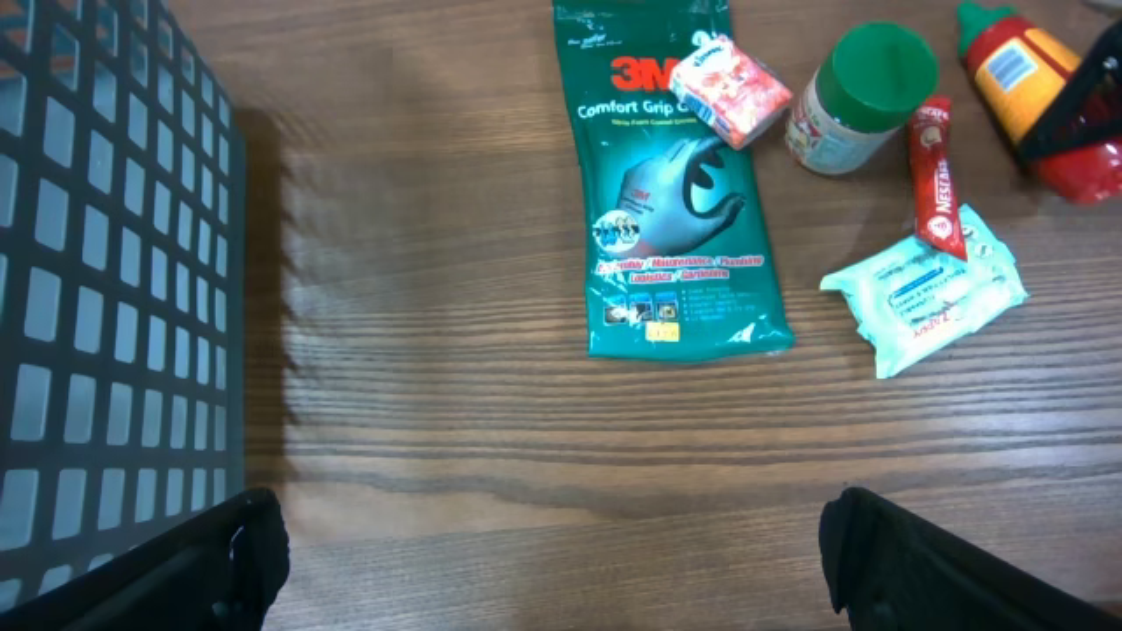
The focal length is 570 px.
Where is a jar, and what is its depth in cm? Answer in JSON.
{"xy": [873, 79], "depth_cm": 34.6}
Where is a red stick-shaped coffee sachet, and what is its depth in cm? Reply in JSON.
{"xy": [930, 125], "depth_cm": 41.4}
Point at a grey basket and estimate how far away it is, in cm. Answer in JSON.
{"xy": [123, 148], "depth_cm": 26.5}
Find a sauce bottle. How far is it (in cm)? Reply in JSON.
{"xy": [1019, 62], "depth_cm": 40.1}
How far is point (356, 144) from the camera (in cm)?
43.5
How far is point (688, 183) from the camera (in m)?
0.402
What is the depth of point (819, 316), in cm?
39.8
